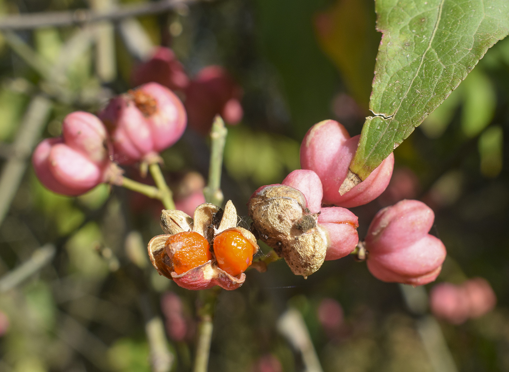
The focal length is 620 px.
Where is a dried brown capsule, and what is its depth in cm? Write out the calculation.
Pixel: (289, 227)
Edges: (260, 188), (317, 269)
Span in the image = √((317 - 260)² + (269 - 188)²) = 99 px
True span ≈ 1.5 cm
Distance from the camera = focal length × true span / span in the image = 620 × 1.5 / 99 = 9.4 cm
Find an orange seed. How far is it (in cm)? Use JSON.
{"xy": [233, 252], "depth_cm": 8.9}
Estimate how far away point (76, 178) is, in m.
0.12
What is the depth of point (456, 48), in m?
0.09
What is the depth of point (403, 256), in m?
0.11
